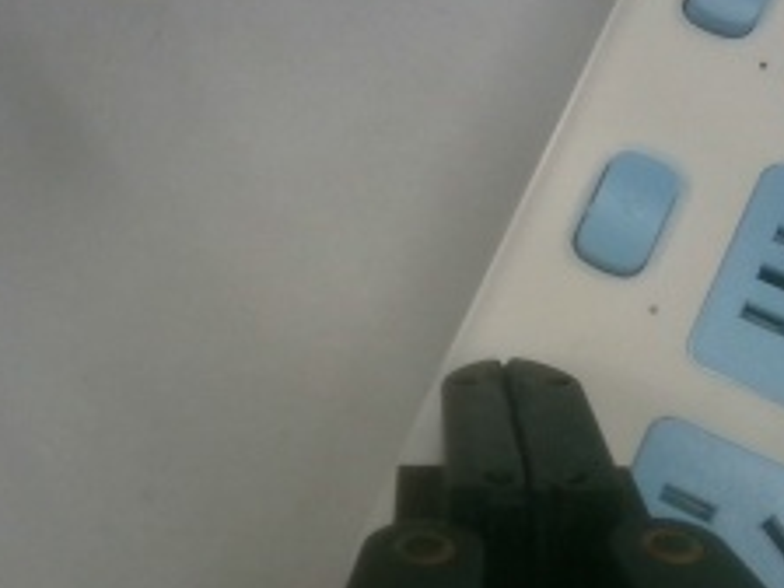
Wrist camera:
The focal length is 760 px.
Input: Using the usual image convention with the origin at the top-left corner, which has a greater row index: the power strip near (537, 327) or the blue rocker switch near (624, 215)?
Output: The power strip
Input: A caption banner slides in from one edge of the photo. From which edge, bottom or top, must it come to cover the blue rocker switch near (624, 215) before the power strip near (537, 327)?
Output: Top
